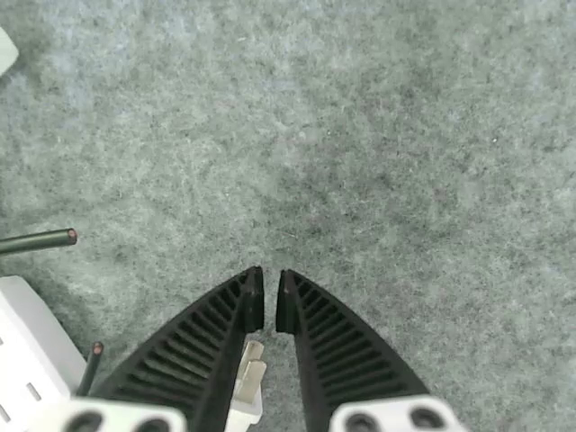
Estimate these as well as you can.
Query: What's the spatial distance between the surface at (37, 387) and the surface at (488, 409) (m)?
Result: 0.162
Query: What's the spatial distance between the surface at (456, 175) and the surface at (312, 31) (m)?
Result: 0.078
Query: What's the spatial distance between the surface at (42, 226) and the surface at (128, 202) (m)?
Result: 0.033
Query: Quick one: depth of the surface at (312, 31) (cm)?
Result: 15.5
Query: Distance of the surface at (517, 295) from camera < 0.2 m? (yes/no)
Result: Yes.
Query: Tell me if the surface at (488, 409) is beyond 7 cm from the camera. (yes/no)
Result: Yes.
